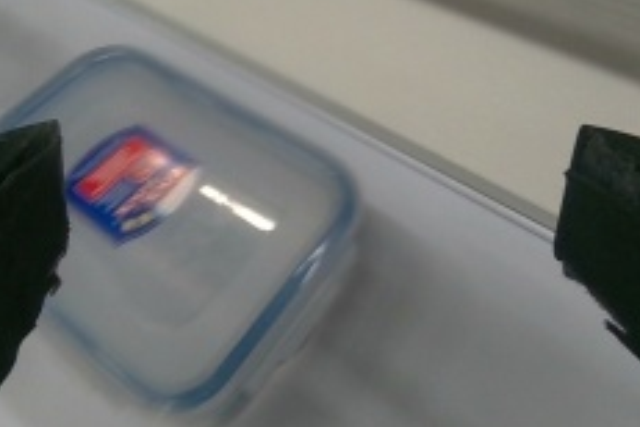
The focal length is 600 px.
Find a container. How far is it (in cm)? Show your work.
Pixel: (214, 206)
Edges: (75, 344), (234, 106)
Apparent size = √((234 - 75)² + (344 - 106)²) = 286 px
Physical size ≈ 8.9 cm
Depth = focal length × physical size / apparent size = 600 × 8.9 / 286 = 18.7 cm
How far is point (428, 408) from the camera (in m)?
0.186
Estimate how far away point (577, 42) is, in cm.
25.8
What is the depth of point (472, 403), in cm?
18.6
